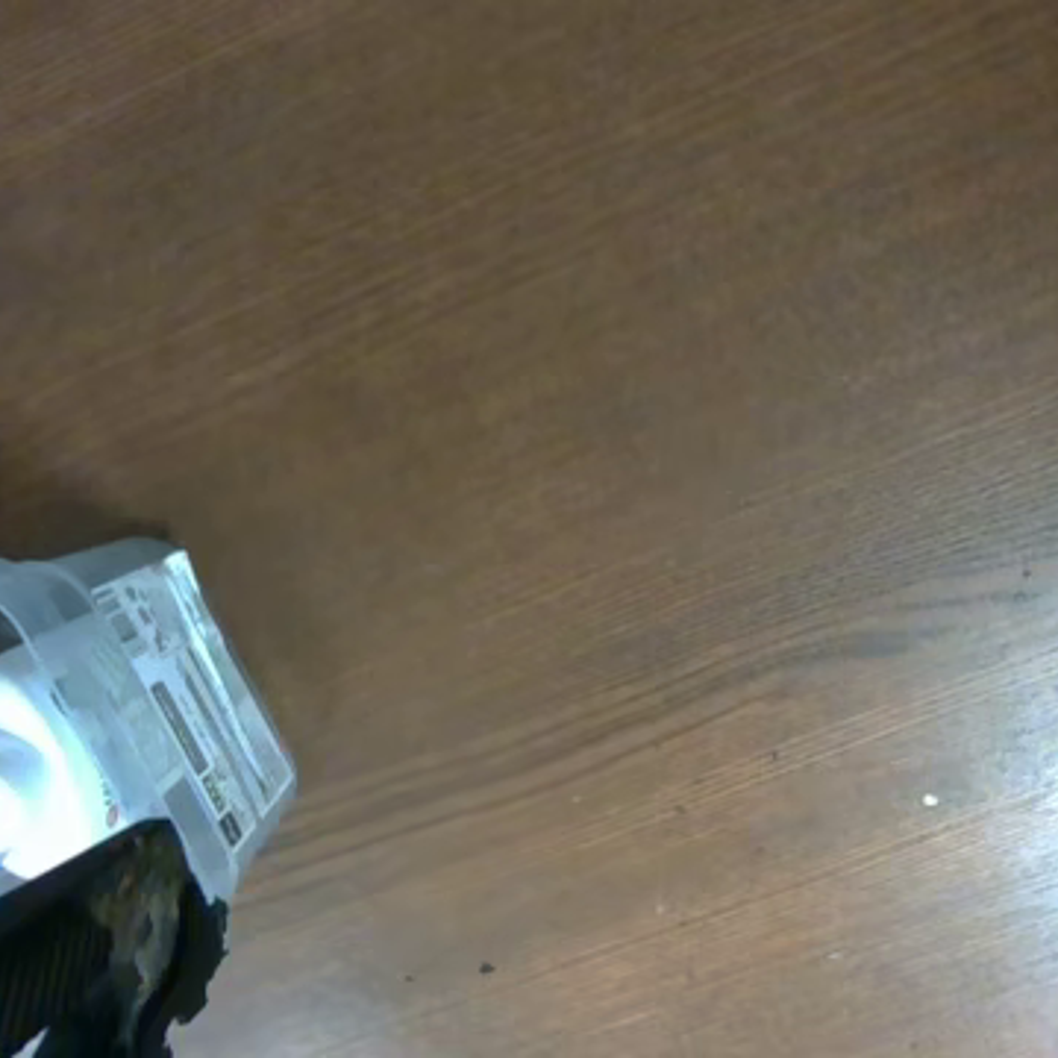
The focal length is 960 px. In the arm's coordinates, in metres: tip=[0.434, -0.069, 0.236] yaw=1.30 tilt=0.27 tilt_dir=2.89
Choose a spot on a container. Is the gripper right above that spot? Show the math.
Container: at (160, 692)
Where the gripper would land: (653, 512)
Gap right in the image ≈ -0.150 m
Gap up in the image ≈ -0.048 m
Image right, in the arm's axes = (cos(yaw), sin(yaw)) = (cos(1.30), sin(1.30)) = (0.267, 0.964)
Image up, in the arm's axes = (-sin(yaw), cos(yaw)) = (-0.964, 0.267)
Move = gap right × image right + gap up × image up = -0.150 × (0.267, 0.964) + (-0.048) × (-0.964, 0.267) = (0.006, -0.157) m
Target = tip + move = (0.434, -0.069) + (0.006, -0.157) = (0.440, -0.226) m
Distance to move = √(0.006² + (-0.157)²) = 0.157 m
Lined up (within 0.02 m)? 0.157 ≥ 0.02, so no
